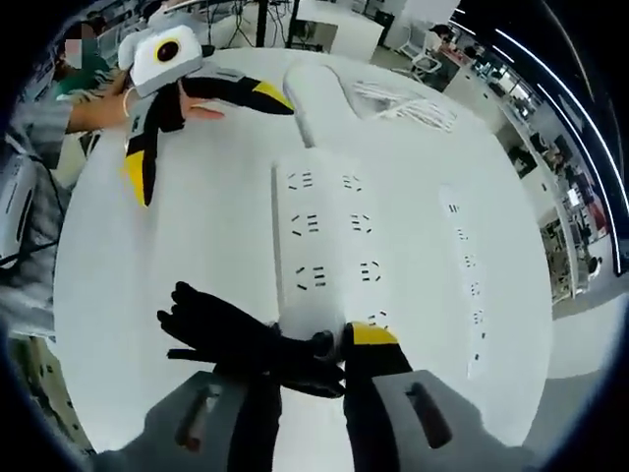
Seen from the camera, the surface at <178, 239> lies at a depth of 180 millimeters.
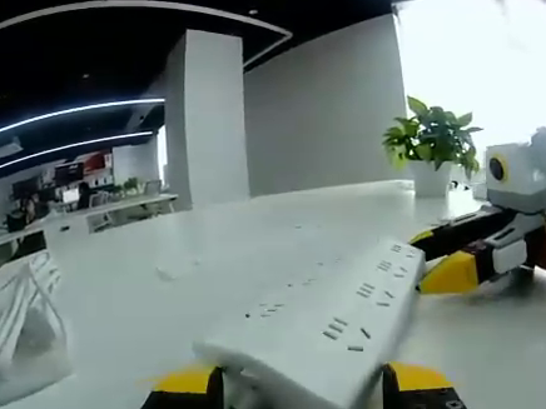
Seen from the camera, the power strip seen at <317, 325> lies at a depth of 110 millimeters.
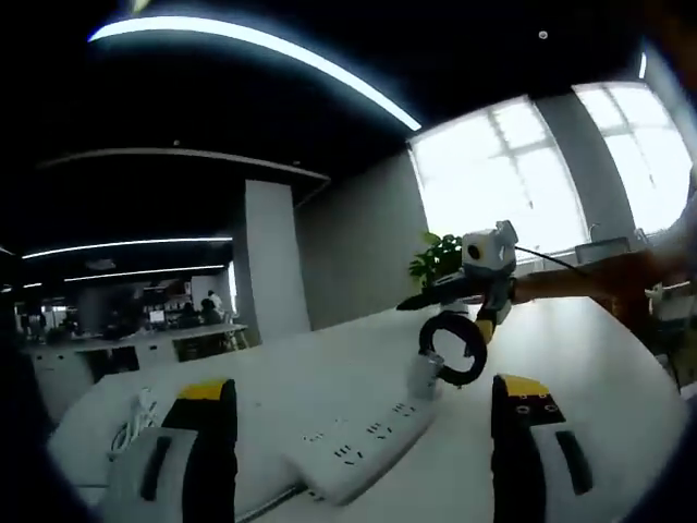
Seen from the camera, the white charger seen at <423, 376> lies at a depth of 243 millimeters.
